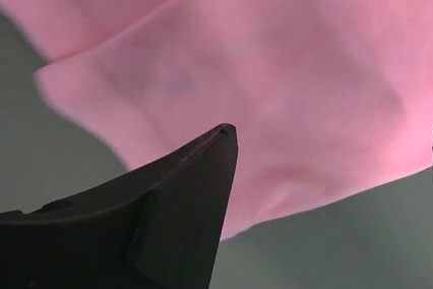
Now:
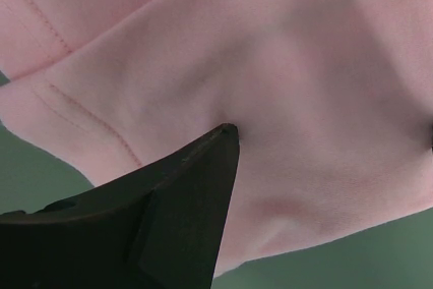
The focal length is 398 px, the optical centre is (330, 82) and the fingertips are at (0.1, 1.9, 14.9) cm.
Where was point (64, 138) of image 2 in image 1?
[100, 112]
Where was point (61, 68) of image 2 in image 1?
[101, 50]
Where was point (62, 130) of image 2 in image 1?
[99, 105]
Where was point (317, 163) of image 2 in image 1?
[318, 136]
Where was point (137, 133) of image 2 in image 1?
[164, 110]
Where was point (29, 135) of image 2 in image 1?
[70, 108]
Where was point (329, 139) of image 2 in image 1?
[330, 115]
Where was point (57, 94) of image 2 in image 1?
[96, 73]
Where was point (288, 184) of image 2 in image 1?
[294, 153]
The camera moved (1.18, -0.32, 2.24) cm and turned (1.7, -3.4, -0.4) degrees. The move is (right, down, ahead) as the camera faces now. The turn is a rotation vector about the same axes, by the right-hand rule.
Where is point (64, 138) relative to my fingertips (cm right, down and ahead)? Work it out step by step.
Match in image 1: (100, 112)
Lens distortion: small
Corrected for the turn = (100, 112) rotated by (-1.7, 3.4, 0.4) degrees = (130, 121)
Parallax in x = 130 - 64 = 66 px
Pixels from centre = 130 - 330 = -200 px
Depth = (focal length * move right - pixels from centre * move ahead) / parallax = (398 * 1.18 - (-200) * 2.24) / 66 = (469.64 - (-448)) / 66 = 917.64 / 66 = 13.9 cm
Right of the camera = (x - centre x) * depth / focal length = (64 - 330) * 13.9 / 398 = -9.3 cm
Down from the camera = (y - centre y) * depth / focal length = (138 - 82) * 13.9 / 398 = 2.0 cm
Offset = (right, down, depth) - fingertips = (-9.3, 2.0, 13.9) - (0.1, 1.9, 14.9) = (-9.4, 0.1, -1.0) cm
Between the fingers? no
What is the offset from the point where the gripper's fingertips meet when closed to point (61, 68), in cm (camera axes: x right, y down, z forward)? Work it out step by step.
Match in image 1: (101, 50)
Lens distortion: small
Corrected for the turn = (101, 50) rotated by (-1.7, 3.4, 0.4) degrees = (132, 61)
Parallax in x = 132 - 61 = 71 px
Pixels from centre = 132 - 330 = -198 px
Depth = (focal length * move right - pixels from centre * move ahead) / parallax = (398 * 1.18 - (-198) * 2.24) / 71 = (469.64 - (-443.52)) / 71 = 913.16 / 71 = 12.9 cm
Right of the camera = (x - centre x) * depth / focal length = (61 - 330) * 12.9 / 398 = -8.7 cm
Down from the camera = (y - centre y) * depth / focal length = (68 - 82) * 12.9 / 398 = -0.5 cm
Offset = (right, down, depth) - fingertips = (-8.7, -0.5, 12.9) - (0.1, 1.9, 14.9) = (-8.8, -2.4, -2.0) cm
Between the fingers? no
